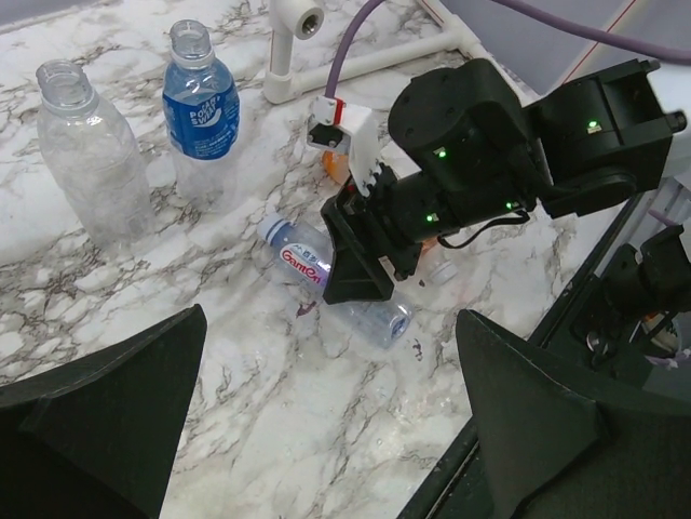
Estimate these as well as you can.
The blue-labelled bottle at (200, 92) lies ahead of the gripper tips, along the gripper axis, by 240 millimeters.
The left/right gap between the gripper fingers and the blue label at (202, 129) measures 117 millimeters left.
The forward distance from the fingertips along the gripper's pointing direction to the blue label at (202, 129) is 234 millimeters.
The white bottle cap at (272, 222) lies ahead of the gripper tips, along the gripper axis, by 255 millimeters.
